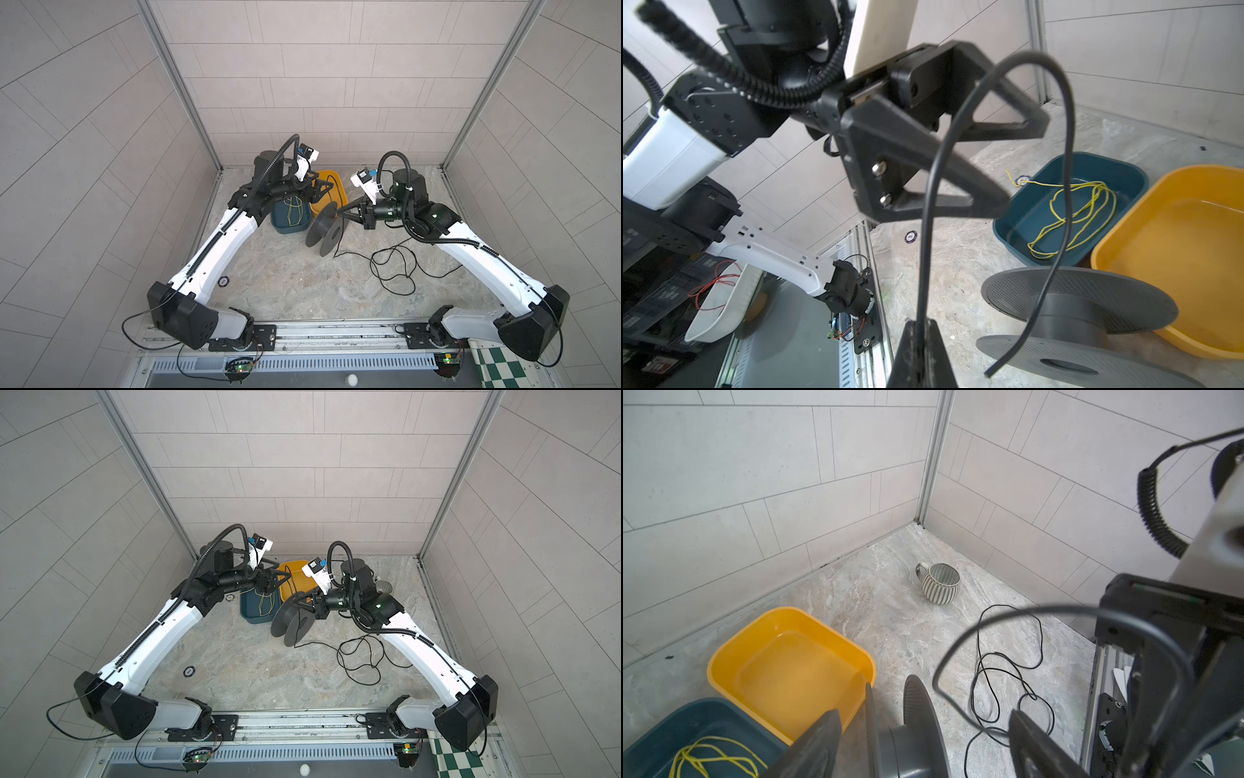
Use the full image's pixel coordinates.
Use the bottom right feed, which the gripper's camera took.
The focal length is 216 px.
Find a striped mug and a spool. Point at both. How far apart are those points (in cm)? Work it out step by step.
Striped mug: at (940, 583), depth ≈ 53.9 cm
Spool: at (908, 749), depth ≈ 26.0 cm
Gap across the image ≈ 20.9 cm
Depth gap = 53.9 - 26.0 = 27.9 cm
Straight-line distance = sqrt(gap across the image^2 + depth gap^2) = sqrt(20.9^2 + 27.9^2) = 34.9 cm
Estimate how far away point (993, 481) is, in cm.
66.8
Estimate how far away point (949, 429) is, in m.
0.67
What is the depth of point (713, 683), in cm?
31.9
